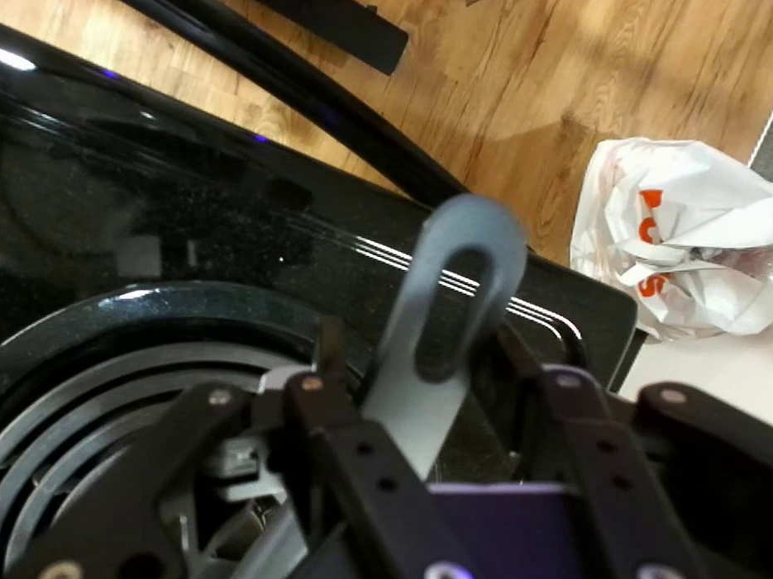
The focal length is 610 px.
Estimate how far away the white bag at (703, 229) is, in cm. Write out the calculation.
Physical span: about 34.0 cm
Edge pixels: (654, 334), (736, 161)
Span in pixels = sqrt((736 - 654)^2 + (334 - 161)^2) = 191 px
Depth = focal length * physical span / span in pixels = 610 * 34.0 / 191 = 108.6 cm
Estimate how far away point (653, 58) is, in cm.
131.3
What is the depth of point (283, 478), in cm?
12.2
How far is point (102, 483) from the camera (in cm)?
9.5
